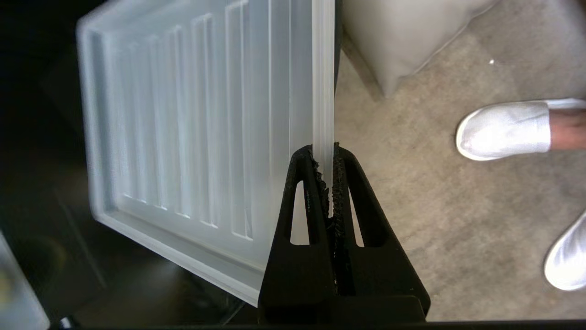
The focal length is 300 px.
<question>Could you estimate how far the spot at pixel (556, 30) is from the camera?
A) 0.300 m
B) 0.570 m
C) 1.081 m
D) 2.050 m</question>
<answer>B) 0.570 m</answer>
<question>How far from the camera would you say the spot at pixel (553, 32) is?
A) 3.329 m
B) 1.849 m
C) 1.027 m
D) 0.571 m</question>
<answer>D) 0.571 m</answer>
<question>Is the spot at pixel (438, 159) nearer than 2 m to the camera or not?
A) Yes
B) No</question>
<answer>A) Yes</answer>
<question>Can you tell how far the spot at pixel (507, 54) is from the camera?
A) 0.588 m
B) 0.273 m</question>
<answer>A) 0.588 m</answer>
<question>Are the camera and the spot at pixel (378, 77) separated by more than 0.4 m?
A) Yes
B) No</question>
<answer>A) Yes</answer>
